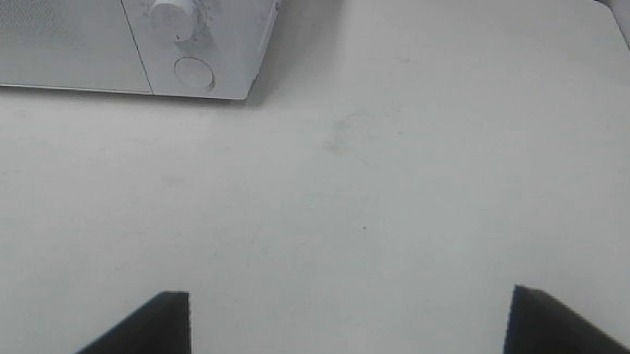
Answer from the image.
Q1. Is the round button at column 194, row 73 too wide relative to a 81 millimetres gripper opening?
A1. no

Q2. Looking through the camera, how would the microwave at column 148, row 21 have to move, left/right, up/down and forward/back, to end up at the round button at column 194, row 73? Use mm.
A2. 28 millimetres to the right, 36 millimetres down and 36 millimetres forward

